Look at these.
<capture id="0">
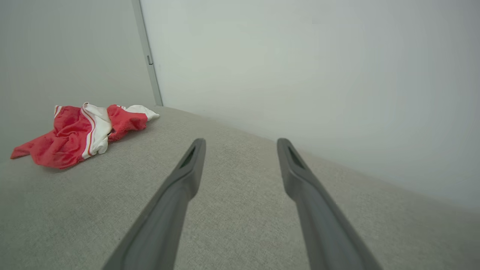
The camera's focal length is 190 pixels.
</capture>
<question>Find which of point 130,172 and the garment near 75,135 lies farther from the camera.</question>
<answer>the garment near 75,135</answer>
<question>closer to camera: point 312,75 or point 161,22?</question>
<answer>point 312,75</answer>
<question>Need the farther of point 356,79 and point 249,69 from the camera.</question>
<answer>point 249,69</answer>
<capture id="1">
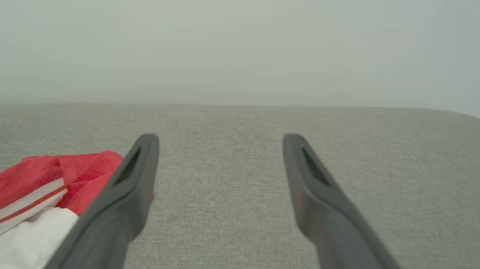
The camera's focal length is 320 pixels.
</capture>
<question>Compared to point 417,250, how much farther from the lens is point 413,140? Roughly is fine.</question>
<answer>14 cm</answer>
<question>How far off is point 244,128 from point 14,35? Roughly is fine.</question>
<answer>52 cm</answer>
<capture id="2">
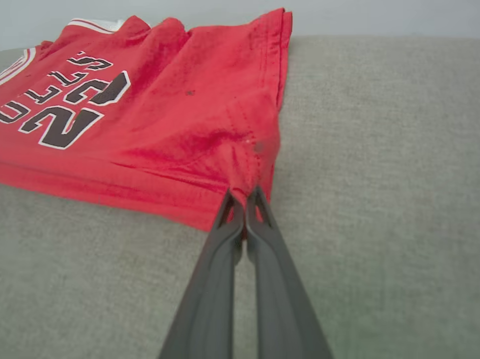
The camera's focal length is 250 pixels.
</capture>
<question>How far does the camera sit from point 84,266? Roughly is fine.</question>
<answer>14 cm</answer>
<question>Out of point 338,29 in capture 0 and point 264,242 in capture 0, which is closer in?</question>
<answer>point 264,242 in capture 0</answer>
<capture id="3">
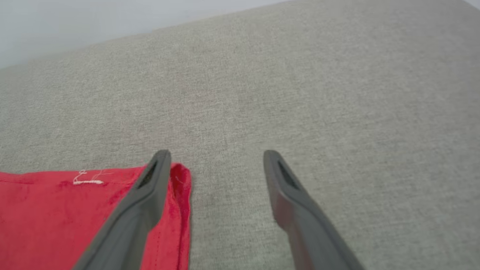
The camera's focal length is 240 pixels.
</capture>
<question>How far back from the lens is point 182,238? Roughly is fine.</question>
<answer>14 cm</answer>
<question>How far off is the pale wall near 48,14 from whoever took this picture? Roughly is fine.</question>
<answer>43 cm</answer>
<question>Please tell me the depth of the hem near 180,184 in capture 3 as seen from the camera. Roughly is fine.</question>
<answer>16 cm</answer>
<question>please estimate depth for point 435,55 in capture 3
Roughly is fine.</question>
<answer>23 cm</answer>
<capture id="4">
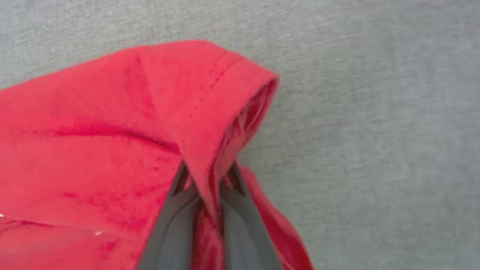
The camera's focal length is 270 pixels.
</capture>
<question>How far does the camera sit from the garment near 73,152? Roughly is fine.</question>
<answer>16 cm</answer>
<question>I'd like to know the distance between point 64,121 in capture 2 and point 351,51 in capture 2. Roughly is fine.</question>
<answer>26 cm</answer>
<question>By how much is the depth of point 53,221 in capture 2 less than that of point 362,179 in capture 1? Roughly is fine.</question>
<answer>18 cm</answer>
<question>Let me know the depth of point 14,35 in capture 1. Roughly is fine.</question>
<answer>59 cm</answer>
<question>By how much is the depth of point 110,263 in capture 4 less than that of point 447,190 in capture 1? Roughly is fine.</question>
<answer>16 cm</answer>
